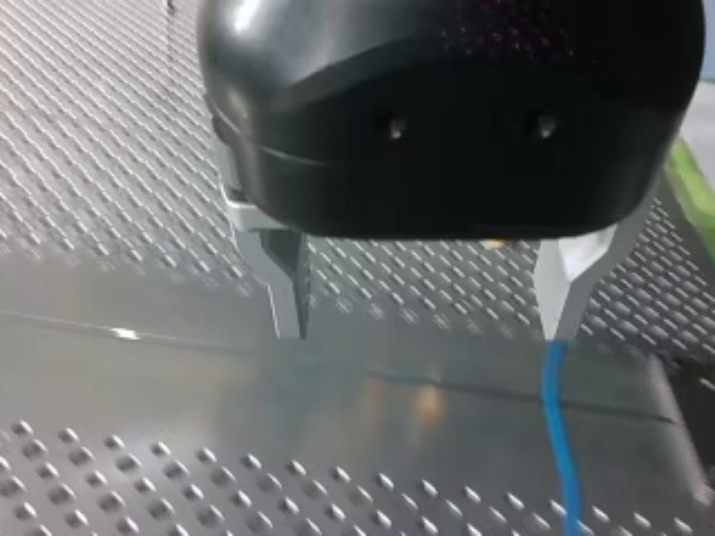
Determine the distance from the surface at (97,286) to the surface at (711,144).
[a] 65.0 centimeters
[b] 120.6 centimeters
[a]

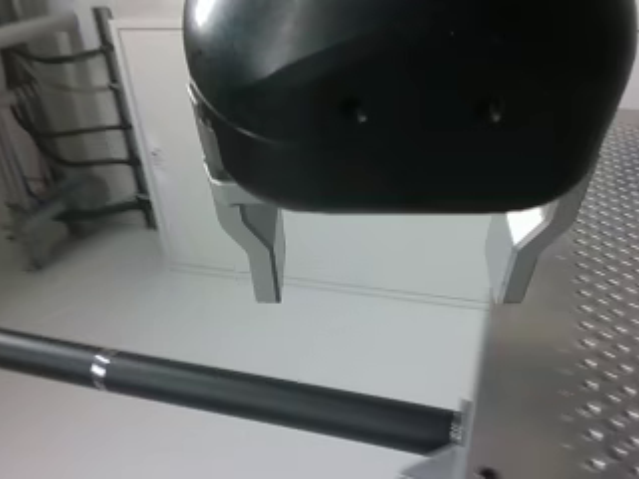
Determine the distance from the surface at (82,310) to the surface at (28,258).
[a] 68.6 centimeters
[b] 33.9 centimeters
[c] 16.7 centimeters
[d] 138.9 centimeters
[b]

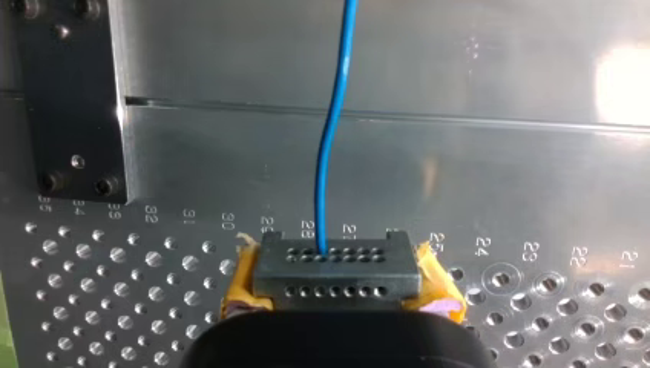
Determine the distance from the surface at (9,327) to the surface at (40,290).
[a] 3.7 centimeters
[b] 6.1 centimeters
[a]

